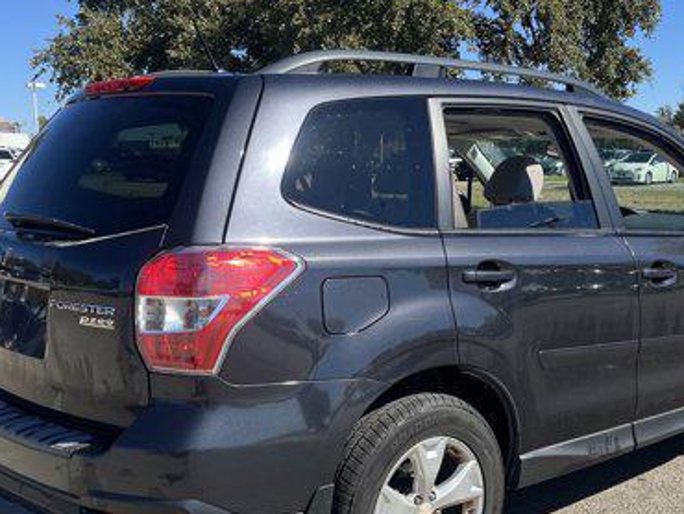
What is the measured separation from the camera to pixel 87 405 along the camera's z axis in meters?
2.87

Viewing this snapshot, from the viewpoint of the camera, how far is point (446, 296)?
3.02 meters

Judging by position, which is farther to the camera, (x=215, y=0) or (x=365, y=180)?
(x=215, y=0)

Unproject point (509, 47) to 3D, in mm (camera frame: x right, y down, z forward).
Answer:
(3124, -3908, 17046)

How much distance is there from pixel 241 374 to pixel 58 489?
0.71 m

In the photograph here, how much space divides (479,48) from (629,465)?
44.0ft

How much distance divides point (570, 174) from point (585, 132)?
0.21m

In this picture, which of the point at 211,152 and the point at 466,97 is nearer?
the point at 211,152

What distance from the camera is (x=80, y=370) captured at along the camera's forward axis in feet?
9.44

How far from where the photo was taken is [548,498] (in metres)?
4.16

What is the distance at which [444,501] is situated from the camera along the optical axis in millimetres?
3025

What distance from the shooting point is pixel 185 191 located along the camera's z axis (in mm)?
2792

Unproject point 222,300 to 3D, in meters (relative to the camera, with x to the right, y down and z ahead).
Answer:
(-0.33, 0.12, 2.63)

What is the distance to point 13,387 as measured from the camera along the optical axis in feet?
10.6

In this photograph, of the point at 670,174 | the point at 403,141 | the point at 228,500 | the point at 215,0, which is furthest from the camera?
the point at 215,0

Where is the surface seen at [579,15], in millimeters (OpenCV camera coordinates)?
(4721, -4794, 18060)

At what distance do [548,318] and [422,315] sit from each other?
25.1 inches

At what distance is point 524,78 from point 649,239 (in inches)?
34.8

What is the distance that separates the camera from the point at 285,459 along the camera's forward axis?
8.74ft

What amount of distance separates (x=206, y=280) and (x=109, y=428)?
58 cm

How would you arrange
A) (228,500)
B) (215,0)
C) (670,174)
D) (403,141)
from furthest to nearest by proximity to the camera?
1. (215,0)
2. (670,174)
3. (403,141)
4. (228,500)

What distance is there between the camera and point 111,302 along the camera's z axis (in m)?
2.76

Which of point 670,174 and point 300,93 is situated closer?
point 300,93
